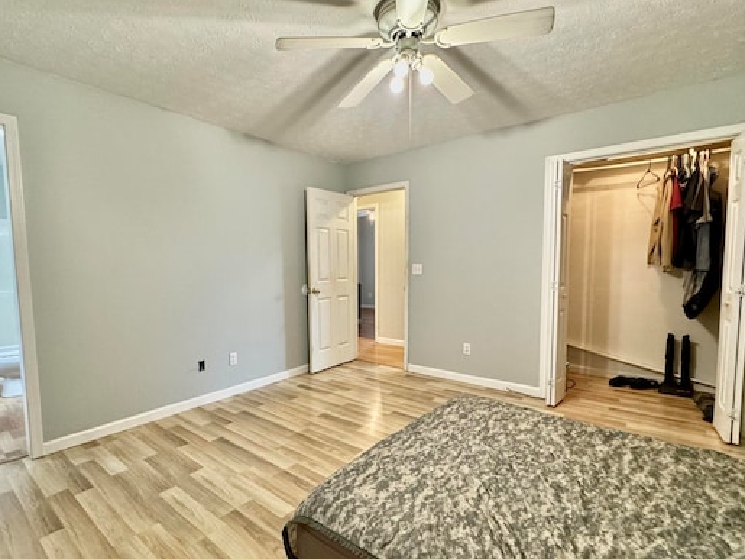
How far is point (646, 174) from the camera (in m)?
3.54
